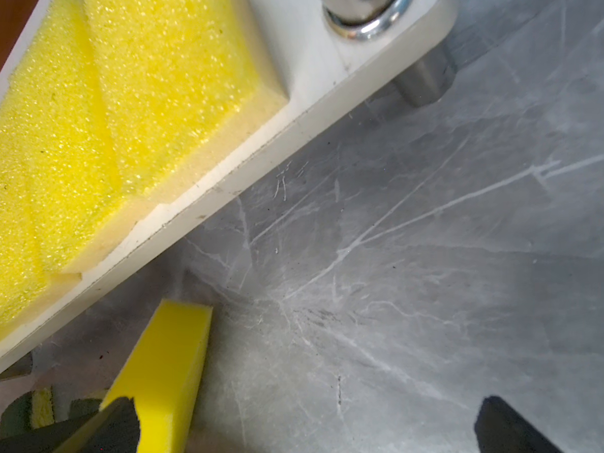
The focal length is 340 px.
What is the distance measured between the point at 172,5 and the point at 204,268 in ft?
0.493

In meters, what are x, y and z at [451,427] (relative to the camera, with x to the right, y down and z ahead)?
(0.063, 0.079, 0.144)

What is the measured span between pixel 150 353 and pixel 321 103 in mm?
149

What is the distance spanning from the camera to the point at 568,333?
0.403ft

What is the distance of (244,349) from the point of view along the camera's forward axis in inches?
8.23

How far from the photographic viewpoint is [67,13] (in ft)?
0.531

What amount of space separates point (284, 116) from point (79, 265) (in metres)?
0.129

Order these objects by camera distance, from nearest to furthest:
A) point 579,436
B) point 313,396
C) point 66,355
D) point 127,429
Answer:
point 127,429, point 579,436, point 313,396, point 66,355

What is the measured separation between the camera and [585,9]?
0.402 ft

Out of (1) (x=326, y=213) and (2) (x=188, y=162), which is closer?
(2) (x=188, y=162)

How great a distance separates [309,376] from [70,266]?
5.07 inches

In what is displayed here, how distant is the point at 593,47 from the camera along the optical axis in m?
0.121

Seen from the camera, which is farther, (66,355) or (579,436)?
(66,355)

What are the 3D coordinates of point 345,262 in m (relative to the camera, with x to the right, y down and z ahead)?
(0.022, 0.017, 0.174)

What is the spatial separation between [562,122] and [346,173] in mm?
91

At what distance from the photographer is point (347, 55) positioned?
0.340 ft

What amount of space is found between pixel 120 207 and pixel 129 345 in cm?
17.4

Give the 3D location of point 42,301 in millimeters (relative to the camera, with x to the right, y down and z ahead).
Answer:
(-143, 38, 195)

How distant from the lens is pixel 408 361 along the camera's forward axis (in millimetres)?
154

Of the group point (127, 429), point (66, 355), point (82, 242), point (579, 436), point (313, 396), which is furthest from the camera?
point (66, 355)

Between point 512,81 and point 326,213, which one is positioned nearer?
point 512,81

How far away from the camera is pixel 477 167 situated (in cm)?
14.1

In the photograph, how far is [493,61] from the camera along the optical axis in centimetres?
13.9
